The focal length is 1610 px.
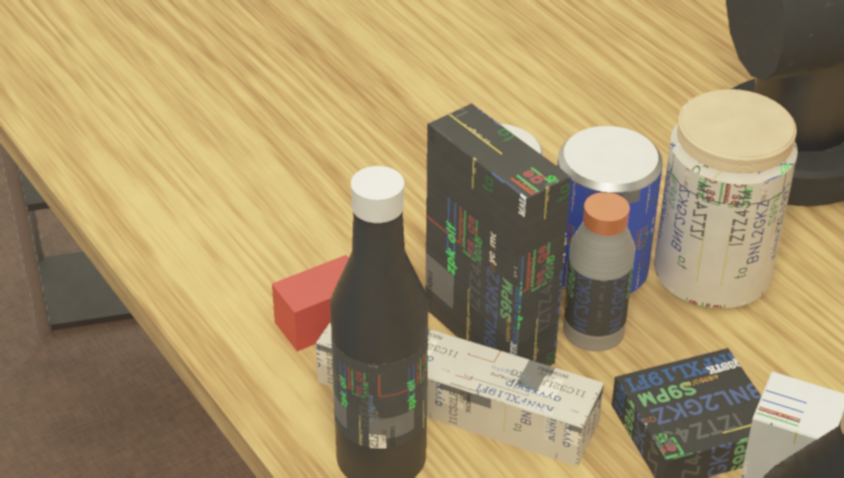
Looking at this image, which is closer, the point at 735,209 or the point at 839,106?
the point at 735,209

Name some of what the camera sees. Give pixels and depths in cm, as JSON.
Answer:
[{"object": "box", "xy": [494, 235], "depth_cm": 105.0}]

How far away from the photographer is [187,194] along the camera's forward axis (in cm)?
126.9

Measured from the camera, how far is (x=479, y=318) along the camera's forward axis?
1111 mm

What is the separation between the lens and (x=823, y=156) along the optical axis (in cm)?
125.4

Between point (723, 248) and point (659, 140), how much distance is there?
0.710 feet

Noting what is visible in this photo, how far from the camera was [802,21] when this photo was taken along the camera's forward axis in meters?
1.159

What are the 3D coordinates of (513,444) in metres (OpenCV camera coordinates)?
(0.061, 0.137, 1.070)

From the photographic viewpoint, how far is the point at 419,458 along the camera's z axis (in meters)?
1.043

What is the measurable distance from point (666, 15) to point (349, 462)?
2.026ft

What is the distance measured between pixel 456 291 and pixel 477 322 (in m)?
0.026

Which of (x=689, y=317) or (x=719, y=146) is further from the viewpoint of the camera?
(x=689, y=317)

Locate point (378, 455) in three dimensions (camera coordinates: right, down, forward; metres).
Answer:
(-0.027, 0.137, 1.020)

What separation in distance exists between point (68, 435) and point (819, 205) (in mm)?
1281

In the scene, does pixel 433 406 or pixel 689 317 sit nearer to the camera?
pixel 433 406

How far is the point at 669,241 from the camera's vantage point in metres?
1.156

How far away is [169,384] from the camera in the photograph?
229.0 centimetres

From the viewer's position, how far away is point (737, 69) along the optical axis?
1.405 meters
